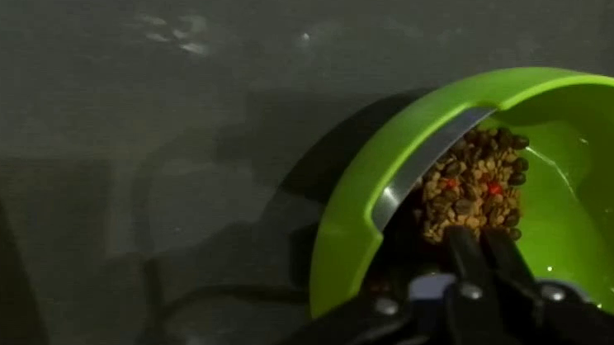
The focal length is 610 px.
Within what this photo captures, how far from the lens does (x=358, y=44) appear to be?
10.96 inches

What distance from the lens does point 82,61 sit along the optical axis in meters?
0.239

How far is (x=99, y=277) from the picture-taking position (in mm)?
270

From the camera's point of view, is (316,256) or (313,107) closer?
(316,256)

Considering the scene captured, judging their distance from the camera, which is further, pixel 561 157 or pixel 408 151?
pixel 561 157

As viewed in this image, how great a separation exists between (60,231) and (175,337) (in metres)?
0.076

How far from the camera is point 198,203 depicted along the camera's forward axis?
0.275 m

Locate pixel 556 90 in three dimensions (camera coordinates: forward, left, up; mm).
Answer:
(254, -108, 36)

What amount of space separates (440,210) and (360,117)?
6.0cm

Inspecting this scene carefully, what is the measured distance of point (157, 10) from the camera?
0.793 feet

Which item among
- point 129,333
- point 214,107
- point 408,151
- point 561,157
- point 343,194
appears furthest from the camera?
point 561,157

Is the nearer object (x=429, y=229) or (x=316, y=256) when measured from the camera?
(x=316, y=256)

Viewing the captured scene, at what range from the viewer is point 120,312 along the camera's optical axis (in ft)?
0.918

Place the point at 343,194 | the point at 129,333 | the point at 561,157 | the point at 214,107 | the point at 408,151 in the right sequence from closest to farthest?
the point at 408,151
the point at 343,194
the point at 214,107
the point at 129,333
the point at 561,157

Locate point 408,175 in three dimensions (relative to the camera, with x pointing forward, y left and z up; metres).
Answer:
(0.207, -0.035, -0.001)

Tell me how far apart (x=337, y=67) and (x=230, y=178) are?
0.070 m

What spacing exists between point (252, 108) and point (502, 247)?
148mm

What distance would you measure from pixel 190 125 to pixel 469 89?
11.6 cm

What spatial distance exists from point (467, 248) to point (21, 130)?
17.5cm

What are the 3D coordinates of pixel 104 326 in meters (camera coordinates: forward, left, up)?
(0.279, 0.090, -0.069)

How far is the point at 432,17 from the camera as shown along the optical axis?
11.33 inches

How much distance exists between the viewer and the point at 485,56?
30.8 centimetres

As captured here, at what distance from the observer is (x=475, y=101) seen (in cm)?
21.5
